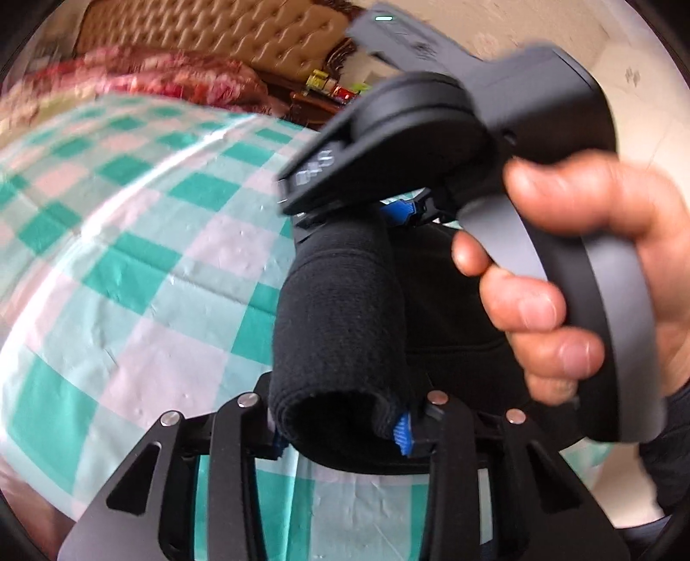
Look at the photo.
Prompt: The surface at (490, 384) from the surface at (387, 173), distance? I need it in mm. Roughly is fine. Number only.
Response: 155

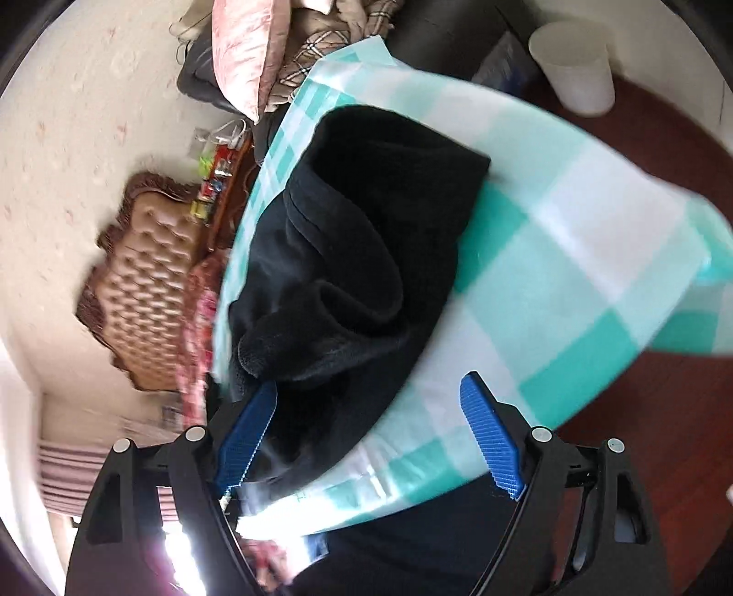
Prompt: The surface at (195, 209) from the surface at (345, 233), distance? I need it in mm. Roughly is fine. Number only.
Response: 1496

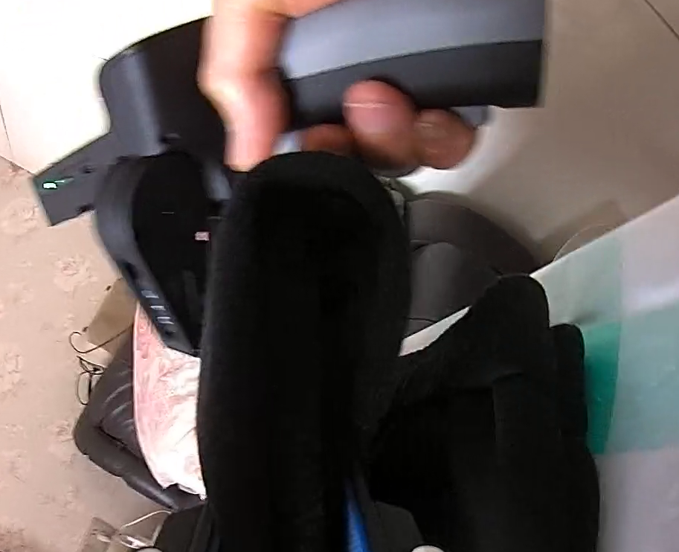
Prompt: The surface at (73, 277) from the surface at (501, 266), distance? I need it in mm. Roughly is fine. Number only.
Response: 1407

